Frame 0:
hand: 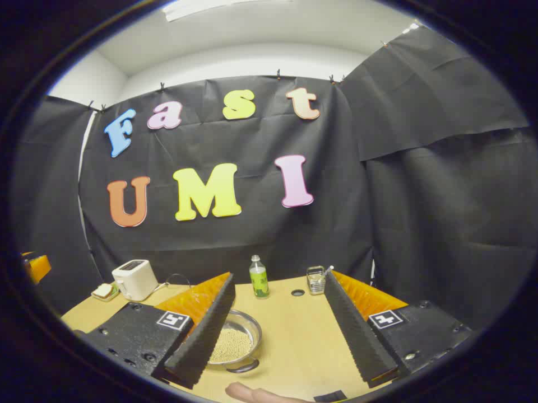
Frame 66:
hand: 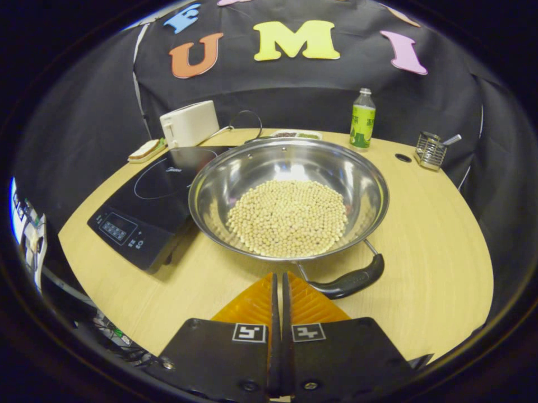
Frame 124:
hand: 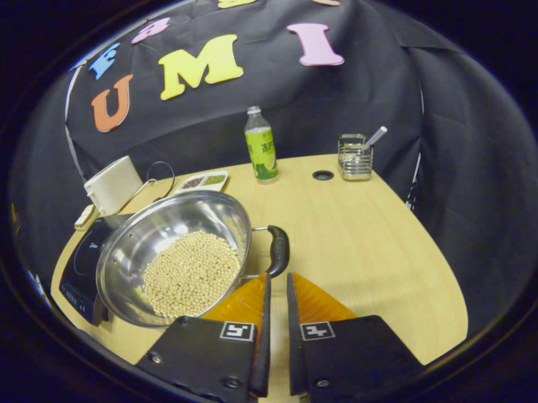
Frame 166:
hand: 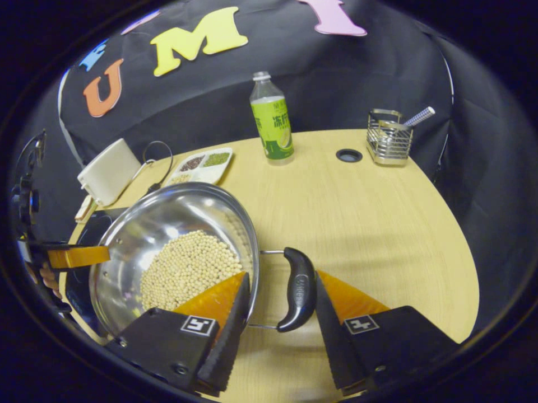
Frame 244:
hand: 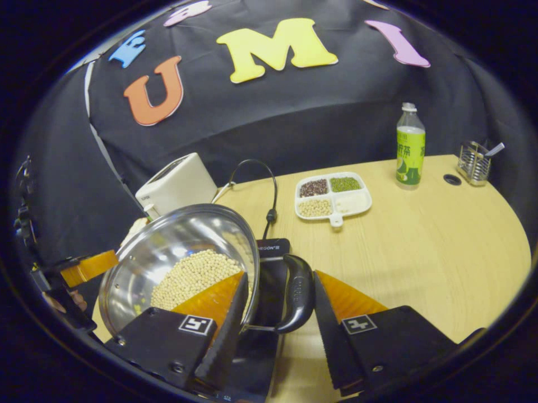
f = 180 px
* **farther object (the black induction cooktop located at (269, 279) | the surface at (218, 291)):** the black induction cooktop located at (269, 279)
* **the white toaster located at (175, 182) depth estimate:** 396 millimeters
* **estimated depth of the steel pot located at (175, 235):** 257 millimeters
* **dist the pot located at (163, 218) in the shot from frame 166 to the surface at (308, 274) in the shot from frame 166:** 249 millimeters
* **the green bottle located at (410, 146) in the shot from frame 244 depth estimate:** 268 millimeters
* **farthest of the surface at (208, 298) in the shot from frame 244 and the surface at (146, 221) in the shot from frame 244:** the surface at (146, 221) in the shot from frame 244
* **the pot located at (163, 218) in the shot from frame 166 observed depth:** 263 millimeters
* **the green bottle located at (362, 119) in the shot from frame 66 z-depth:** 397 millimeters
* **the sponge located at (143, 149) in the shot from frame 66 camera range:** 571 millimeters
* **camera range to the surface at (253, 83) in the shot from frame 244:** 489 millimeters
